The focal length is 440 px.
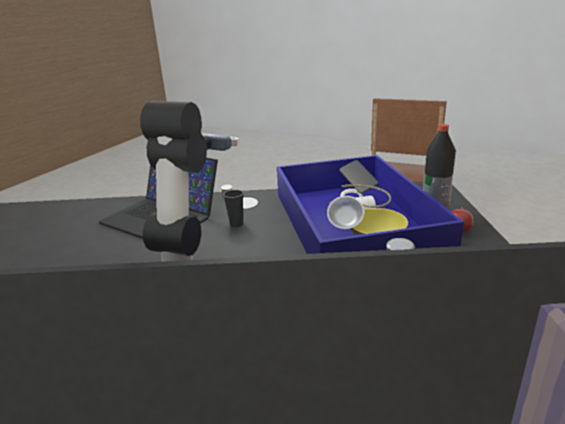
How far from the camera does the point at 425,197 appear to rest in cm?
134.4

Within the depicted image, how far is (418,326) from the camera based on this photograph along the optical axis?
987 mm

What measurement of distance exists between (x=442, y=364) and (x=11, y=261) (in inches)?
49.88

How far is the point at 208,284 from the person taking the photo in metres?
0.931

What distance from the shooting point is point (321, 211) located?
154.4 centimetres

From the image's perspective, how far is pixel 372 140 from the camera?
8.918 feet

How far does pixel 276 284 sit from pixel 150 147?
17.56 inches

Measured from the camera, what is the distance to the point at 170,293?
0.940 metres

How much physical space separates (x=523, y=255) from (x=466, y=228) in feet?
1.405

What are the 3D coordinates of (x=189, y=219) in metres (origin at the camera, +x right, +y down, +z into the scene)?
(-0.229, 0.018, 1.079)

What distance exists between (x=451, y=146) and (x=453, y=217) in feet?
0.852

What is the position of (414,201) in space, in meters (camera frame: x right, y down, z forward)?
(0.428, -0.033, 1.423)

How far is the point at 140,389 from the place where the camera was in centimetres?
105.8

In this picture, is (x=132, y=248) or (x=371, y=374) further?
(x=132, y=248)

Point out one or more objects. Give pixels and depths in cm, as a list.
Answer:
- bottle (440, 166): 135.3 cm
- bowl (345, 212): 132.4 cm
- phone (358, 177): 151.4 cm
- cup (235, 207): 143.4 cm

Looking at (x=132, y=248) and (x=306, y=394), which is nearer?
(x=306, y=394)

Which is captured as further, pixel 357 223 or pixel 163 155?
pixel 357 223

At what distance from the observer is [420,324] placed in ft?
3.232
